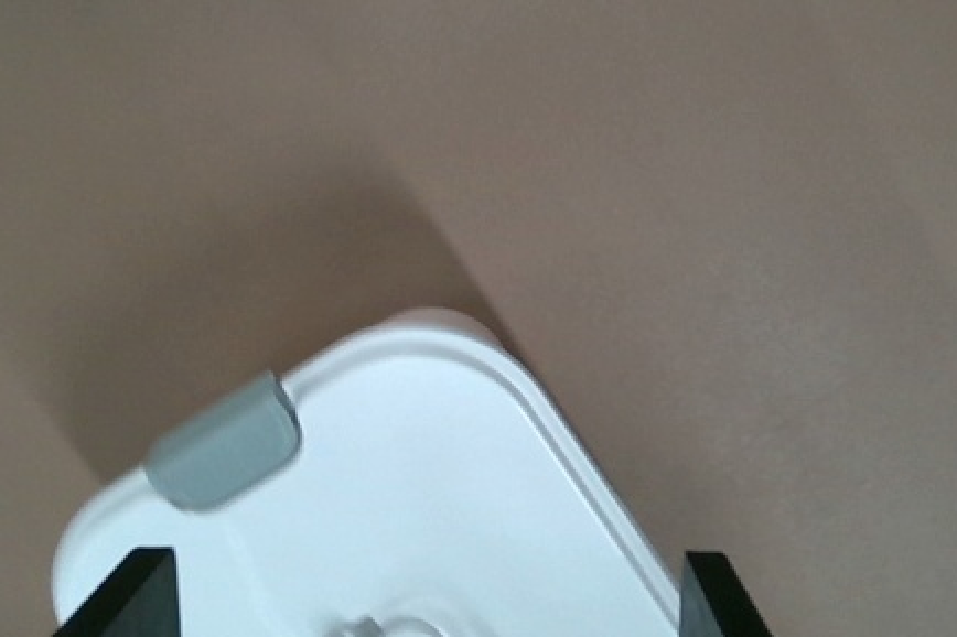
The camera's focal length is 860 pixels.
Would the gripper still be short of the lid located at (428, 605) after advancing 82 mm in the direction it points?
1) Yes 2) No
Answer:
1
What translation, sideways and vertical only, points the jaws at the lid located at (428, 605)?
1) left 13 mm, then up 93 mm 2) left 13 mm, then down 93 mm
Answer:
2
